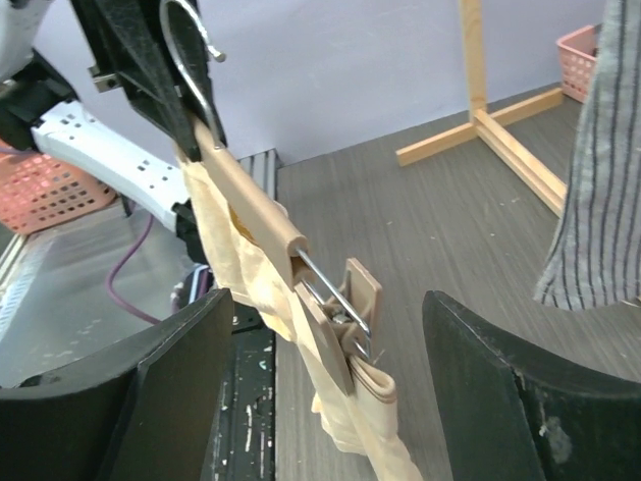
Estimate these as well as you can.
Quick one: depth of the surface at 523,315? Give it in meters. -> It's roughly 0.455 meters from the lens.
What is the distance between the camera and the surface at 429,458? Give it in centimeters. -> 39.0 centimeters, roughly.
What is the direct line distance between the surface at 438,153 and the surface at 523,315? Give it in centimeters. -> Straight line: 31.9 centimeters.
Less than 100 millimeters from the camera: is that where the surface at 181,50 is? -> Nope.
